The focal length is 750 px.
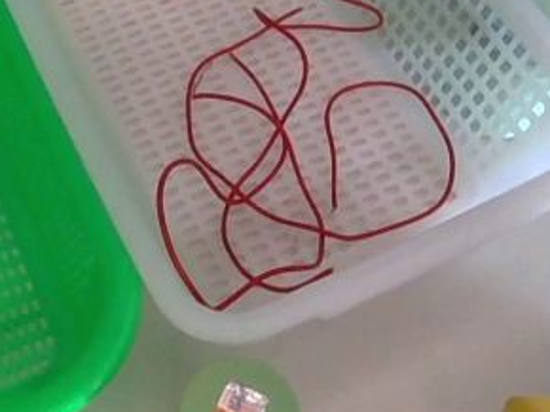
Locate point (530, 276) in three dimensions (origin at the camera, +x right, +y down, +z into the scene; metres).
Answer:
(0.151, 0.041, 0.472)

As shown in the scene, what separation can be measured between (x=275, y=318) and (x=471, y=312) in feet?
0.567

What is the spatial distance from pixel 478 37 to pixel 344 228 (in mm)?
138

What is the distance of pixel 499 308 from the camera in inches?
18.08

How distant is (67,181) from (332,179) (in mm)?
178

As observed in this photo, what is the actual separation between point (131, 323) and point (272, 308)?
6.1 cm

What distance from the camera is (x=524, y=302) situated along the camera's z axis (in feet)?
1.519

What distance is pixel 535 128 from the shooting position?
43.7 cm

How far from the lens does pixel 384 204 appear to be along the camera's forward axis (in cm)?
47.3

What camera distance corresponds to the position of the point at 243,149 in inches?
18.71

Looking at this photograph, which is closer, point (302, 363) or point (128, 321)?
point (128, 321)

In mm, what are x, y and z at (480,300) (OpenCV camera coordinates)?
(119, 55, 459)

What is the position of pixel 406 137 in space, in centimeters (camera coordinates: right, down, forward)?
(8.4, -4.5, 49.8)

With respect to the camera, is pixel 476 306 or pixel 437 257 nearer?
pixel 437 257

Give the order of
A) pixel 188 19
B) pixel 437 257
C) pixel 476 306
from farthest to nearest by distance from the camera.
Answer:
pixel 188 19 > pixel 476 306 > pixel 437 257

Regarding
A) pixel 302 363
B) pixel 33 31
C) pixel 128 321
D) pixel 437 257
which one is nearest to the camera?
pixel 128 321

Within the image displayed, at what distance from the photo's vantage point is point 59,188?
0.369 meters

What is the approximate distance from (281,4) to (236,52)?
5.6 centimetres

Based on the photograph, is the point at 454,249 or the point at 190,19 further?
the point at 190,19

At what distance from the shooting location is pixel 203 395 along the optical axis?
0.304m

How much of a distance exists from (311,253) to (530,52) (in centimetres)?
16.6

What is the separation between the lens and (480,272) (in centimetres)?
46.8

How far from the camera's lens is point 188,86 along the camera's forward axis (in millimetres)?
486
